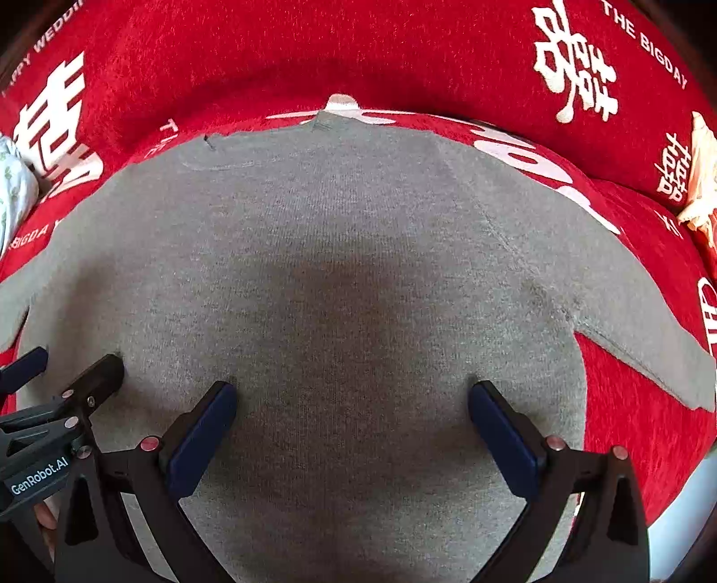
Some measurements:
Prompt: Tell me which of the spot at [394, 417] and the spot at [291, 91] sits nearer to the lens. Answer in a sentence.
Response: Of the spot at [394, 417] and the spot at [291, 91], the one in front from the camera's view is the spot at [394, 417].

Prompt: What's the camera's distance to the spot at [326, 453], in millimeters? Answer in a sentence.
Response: The z-distance from the camera to the spot at [326, 453] is 96 mm.

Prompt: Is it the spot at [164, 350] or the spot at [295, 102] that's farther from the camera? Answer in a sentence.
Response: Of the pair the spot at [164, 350] and the spot at [295, 102], the one farther out is the spot at [295, 102].

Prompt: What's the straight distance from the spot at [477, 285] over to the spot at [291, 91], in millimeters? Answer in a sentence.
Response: The vector from the spot at [477, 285] to the spot at [291, 91] has a length of 303 mm.

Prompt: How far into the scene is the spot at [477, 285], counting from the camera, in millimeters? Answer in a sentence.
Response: The range from the camera to the spot at [477, 285] is 130 mm.

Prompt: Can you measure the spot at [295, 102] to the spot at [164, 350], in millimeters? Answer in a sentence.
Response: The distance separating the spot at [295, 102] and the spot at [164, 350] is roughly 314 mm.

